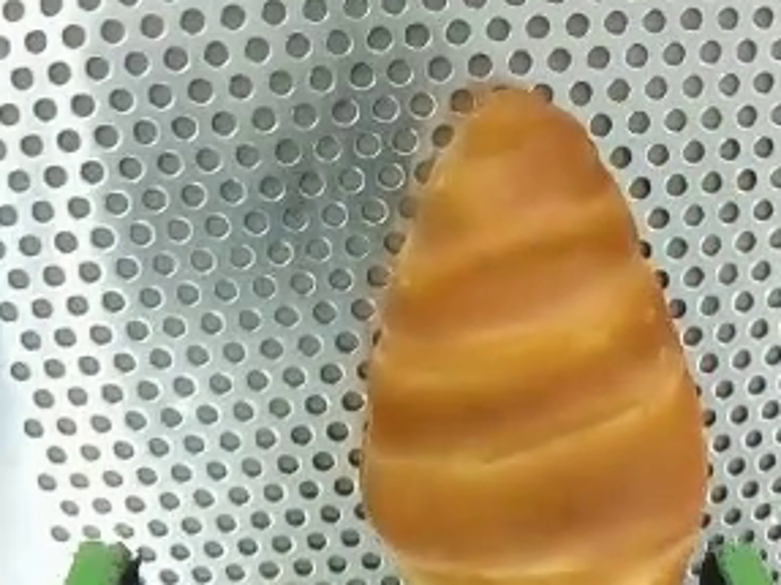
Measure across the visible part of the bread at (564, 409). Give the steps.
Real size ≈ 6.4 cm
Opposite edges: (369, 396), (700, 419)
Size in the image = sqrt((700 - 369)^2 + (419 - 396)^2) = 332 px
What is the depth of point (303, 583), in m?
0.23
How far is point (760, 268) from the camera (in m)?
0.21
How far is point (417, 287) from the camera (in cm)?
18.1
